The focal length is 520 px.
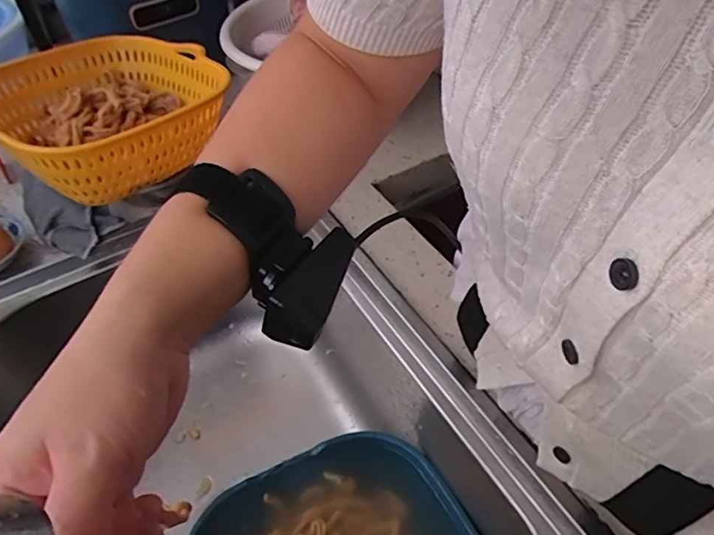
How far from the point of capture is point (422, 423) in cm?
48.3

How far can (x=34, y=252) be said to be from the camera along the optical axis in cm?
55.2

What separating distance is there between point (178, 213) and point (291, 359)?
452 millimetres

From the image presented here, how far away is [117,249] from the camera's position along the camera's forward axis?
1.840 ft

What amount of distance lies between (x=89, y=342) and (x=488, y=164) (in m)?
0.172

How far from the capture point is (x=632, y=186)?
0.171 m

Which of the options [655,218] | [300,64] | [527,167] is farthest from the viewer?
[300,64]

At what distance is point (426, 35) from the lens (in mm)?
283

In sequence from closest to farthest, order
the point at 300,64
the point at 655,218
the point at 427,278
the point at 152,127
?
the point at 655,218, the point at 300,64, the point at 152,127, the point at 427,278

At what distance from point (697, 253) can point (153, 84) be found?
0.630 metres

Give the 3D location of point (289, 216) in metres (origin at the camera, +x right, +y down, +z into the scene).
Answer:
(-0.035, -0.027, 0.268)

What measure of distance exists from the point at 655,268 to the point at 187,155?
1.549ft

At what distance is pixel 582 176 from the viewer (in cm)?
18.2

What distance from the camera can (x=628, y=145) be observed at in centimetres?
16.9

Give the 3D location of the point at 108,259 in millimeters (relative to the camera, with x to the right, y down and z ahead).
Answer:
(-273, -8, 559)

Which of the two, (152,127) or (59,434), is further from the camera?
(152,127)

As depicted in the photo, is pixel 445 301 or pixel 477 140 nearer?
pixel 477 140

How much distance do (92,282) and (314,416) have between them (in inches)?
12.12

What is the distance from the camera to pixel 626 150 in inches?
6.68

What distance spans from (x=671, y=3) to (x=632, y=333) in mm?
106

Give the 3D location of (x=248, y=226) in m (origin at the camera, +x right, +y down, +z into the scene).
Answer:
(-0.053, -0.020, 0.254)

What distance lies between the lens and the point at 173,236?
23.9 cm

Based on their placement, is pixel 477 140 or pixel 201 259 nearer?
pixel 477 140
